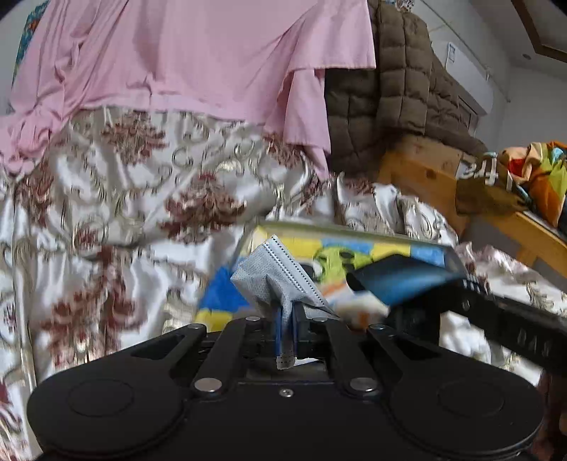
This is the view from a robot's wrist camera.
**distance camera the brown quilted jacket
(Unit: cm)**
58.1

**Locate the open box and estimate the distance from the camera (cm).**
(319, 227), 43.2 cm

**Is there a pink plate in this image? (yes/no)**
No.

